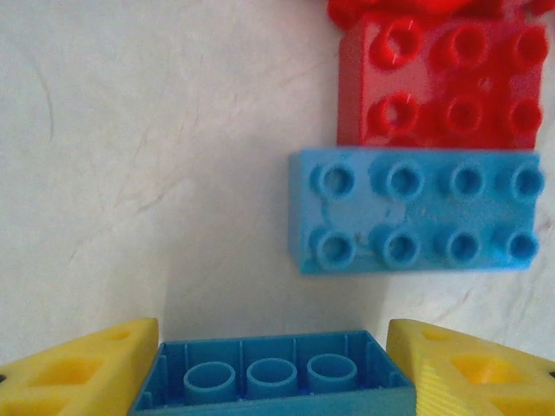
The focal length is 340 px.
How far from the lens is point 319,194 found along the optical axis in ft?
0.265

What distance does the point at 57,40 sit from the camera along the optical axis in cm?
8.9

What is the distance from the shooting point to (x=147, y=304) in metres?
0.099

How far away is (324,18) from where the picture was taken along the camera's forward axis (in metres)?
0.097

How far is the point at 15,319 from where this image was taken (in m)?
0.095

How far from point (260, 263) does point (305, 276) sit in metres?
0.014

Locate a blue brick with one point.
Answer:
[273,381]

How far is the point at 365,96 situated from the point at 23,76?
0.292 feet

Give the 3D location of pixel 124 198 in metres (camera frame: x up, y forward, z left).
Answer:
(0.003, 0.095, 0.042)

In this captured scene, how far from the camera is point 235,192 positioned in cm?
9.9

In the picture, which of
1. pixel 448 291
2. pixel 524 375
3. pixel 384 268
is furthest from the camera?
pixel 448 291

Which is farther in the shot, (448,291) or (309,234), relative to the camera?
(448,291)

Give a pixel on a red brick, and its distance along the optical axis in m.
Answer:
(447, 82), 0.082 m

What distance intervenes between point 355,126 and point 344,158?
1.1 centimetres

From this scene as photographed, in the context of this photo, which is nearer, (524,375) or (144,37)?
(524,375)

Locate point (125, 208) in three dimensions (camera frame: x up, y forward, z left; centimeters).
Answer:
(0.0, 9.6, 4.2)

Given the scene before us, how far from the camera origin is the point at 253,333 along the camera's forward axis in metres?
0.104

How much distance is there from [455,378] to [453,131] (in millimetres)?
54

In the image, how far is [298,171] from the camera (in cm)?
8.5
